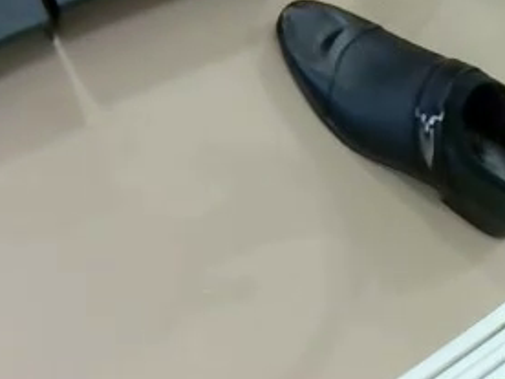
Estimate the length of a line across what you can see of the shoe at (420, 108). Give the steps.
Physical span ~ 9.8 cm
Edge pixels: (385, 165), (451, 60)
Span in the image = sqrt((451 - 385)**2 + (165 - 60)**2) = 124 px
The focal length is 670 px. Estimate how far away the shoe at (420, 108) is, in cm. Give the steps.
Depth = focal length * physical span / span in the image = 670 * 9.8 / 124 = 53.0 cm
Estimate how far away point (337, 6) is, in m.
0.578
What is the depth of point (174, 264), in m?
0.494
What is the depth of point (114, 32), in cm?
53.0
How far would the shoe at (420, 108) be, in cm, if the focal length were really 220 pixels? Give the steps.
Depth = focal length * physical span / span in the image = 220 * 9.8 / 124 = 17.4 cm
